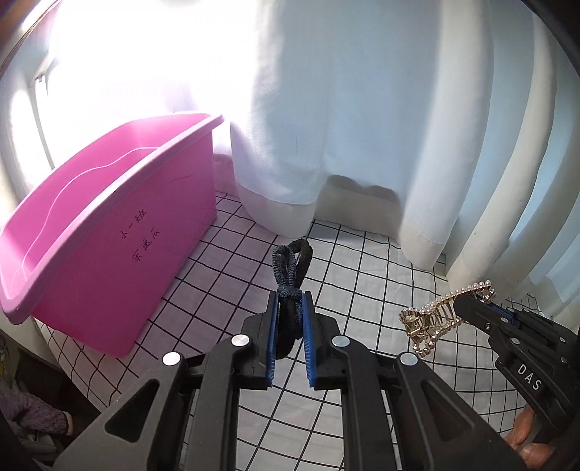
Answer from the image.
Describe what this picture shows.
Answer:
A black gripper holds a dark, twisted item over a white gridded surface, with a pink bin on the left, a beaded metallic item by another black device on the right, and white curtains behind.
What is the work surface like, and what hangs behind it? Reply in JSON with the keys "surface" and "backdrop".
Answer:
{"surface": "white with a dark grid", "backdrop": "white curtains"}
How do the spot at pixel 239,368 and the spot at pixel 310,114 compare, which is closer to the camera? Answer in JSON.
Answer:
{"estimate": "spot at pixel 239,368"}
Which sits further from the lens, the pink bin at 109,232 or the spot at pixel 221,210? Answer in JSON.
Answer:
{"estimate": "spot at pixel 221,210"}
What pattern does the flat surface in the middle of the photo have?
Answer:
It has a grid of thin dark lines on white.
